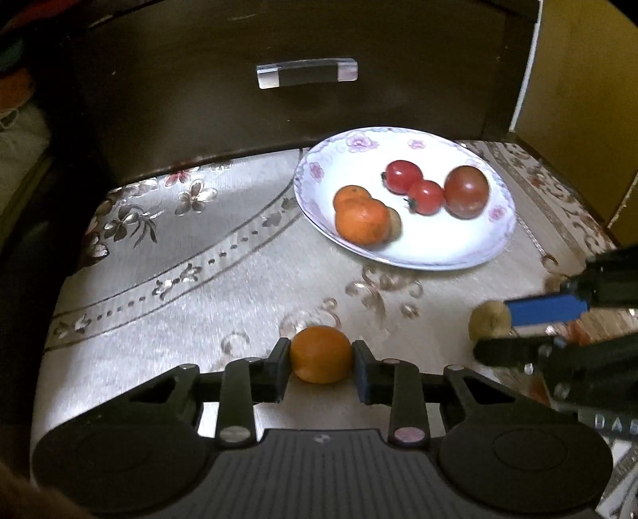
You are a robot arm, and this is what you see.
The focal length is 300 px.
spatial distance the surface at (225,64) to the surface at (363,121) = 15.3 centimetres
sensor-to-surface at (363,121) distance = 28.2 centimetres
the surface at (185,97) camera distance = 22.0 centimetres
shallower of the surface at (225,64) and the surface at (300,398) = The surface at (300,398)
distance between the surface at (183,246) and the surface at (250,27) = 20.0 centimetres
